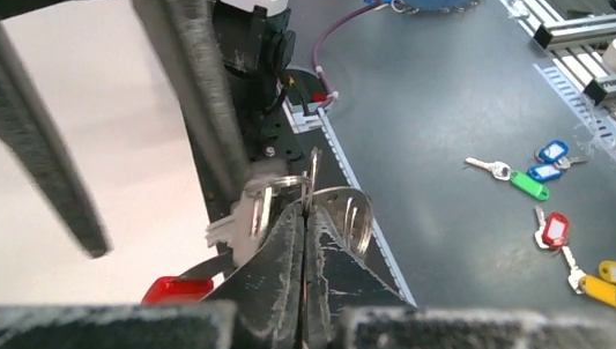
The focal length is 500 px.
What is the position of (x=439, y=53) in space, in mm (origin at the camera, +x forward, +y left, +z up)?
(696, -187, 171)

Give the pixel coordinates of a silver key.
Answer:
(237, 224)

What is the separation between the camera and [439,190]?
55.2 cm

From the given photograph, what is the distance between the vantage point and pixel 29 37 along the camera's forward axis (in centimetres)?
62.5

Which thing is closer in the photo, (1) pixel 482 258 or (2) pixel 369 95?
(1) pixel 482 258

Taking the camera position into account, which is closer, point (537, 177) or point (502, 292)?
point (502, 292)

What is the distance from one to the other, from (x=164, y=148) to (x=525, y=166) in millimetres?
419

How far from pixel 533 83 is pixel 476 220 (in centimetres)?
26.4

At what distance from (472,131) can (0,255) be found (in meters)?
0.524

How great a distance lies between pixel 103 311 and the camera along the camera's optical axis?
0.035 meters

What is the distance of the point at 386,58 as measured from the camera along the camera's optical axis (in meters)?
0.675

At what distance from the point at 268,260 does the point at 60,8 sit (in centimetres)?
69.7

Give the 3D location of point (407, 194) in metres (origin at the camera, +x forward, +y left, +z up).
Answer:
(0.542, -0.108, -0.022)

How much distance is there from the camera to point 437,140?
0.596 metres

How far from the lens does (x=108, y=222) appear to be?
48.7 cm

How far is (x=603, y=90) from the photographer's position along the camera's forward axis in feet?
2.165

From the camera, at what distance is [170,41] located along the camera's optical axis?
0.358 ft
